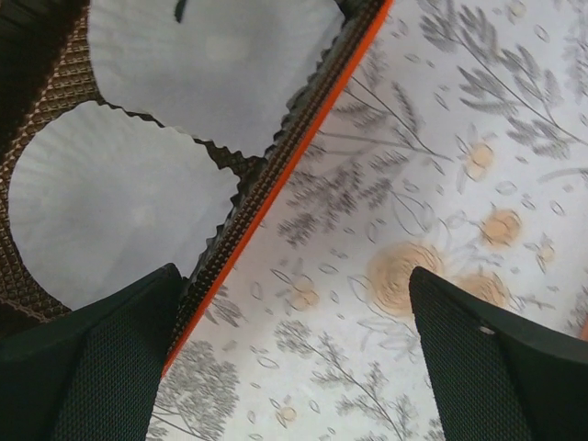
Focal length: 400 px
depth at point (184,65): 171 millimeters
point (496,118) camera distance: 186 millimeters
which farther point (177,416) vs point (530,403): Point (177,416)
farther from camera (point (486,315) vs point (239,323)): Point (239,323)
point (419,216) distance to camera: 192 millimeters
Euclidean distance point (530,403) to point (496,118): 152 millimeters
